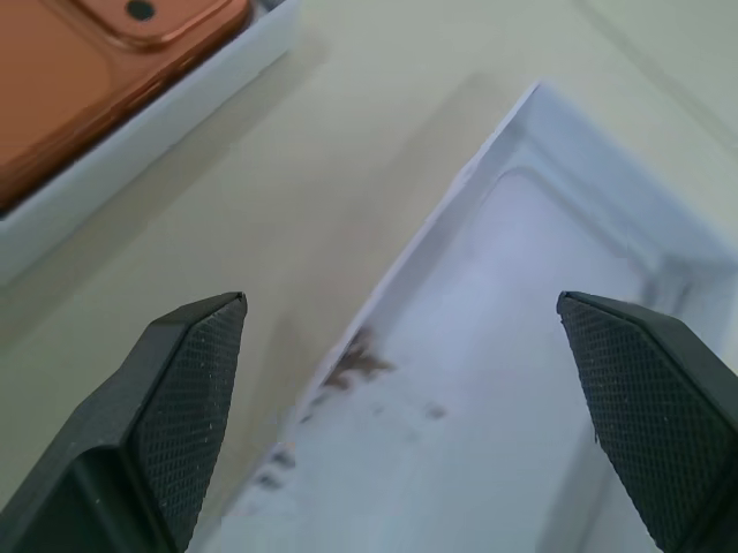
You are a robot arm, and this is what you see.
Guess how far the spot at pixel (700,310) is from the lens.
17.3 cm.
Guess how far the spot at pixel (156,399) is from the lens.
6.1 cm.
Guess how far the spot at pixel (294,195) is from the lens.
14.3 cm.
